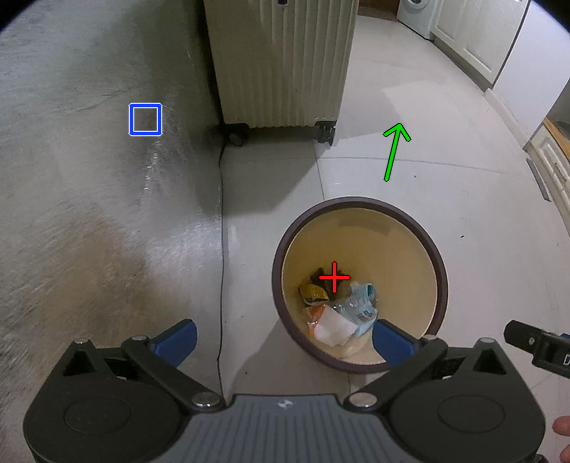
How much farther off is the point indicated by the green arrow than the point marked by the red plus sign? ~10.6 inches
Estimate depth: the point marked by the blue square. ~9.6 inches
